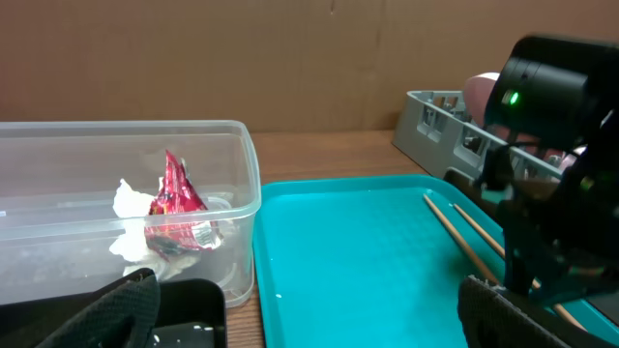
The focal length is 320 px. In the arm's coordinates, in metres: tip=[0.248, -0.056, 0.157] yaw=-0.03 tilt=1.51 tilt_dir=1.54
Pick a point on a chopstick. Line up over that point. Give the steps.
Chopstick: at (482, 233)
Where the gripper would land: below the picture
Error right in the picture ≈ 0.230 m
Error up in the picture ≈ 0.239 m
Picture right, in the arm's axes = (cos(yaw), sin(yaw)) = (cos(-0.03), sin(-0.03)) = (1.000, -0.030)
Picture up, in the arm's axes = (-sin(yaw), cos(yaw)) = (0.030, 1.000)
Move = error right · picture right + error up · picture up = 0.230 · (1.000, -0.030) + 0.239 · (0.030, 1.000) = (0.237, 0.232) m
Target = tip + move = (0.248, -0.056) + (0.237, 0.232) = (0.485, 0.176) m
Length of the move = √(0.237² + 0.232²) = 0.332 m
Lined up already (within 0.02 m)? 0.332 ≥ 0.02, so no
